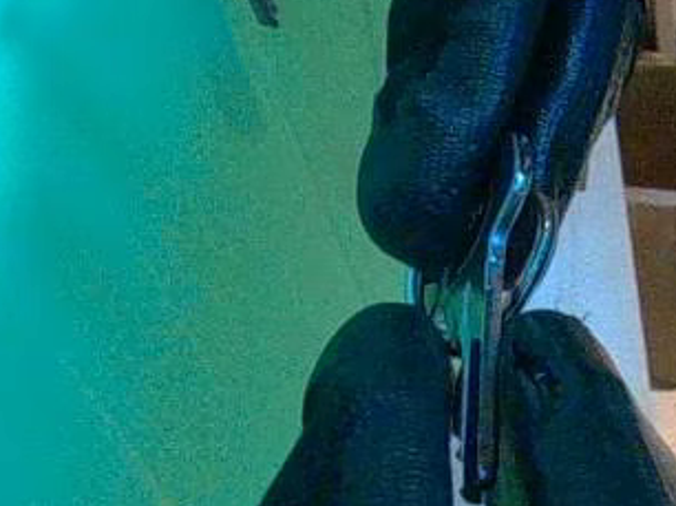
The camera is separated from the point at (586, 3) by 5in.
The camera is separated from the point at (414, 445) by 3in.
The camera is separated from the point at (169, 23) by 11in.
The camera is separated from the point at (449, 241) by 4in.
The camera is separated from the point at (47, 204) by 10in.
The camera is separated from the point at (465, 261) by 4in.
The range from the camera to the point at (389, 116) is 5in.
